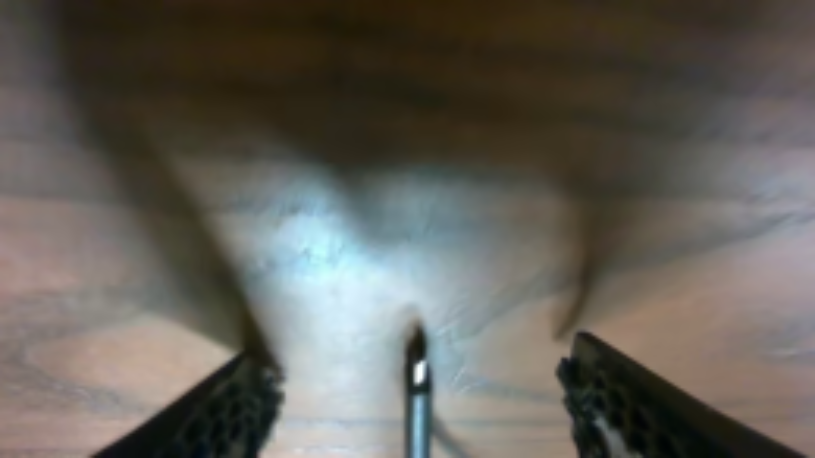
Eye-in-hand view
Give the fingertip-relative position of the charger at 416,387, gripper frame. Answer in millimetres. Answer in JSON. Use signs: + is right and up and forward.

{"right_mm": 4, "up_mm": -12, "forward_mm": 9}

